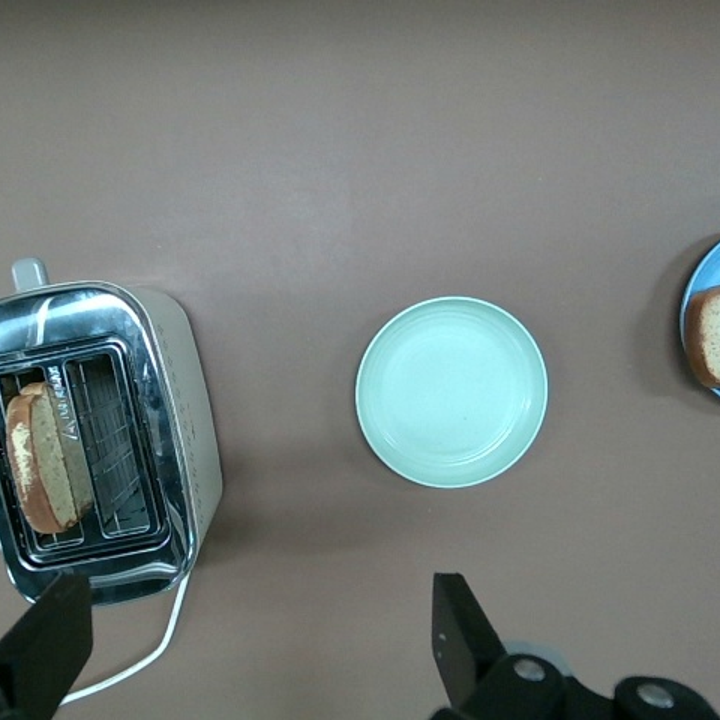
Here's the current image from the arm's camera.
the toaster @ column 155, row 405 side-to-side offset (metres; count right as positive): -0.098
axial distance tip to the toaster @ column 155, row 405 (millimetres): 271
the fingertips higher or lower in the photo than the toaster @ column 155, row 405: lower
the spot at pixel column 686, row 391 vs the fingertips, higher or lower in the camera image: higher
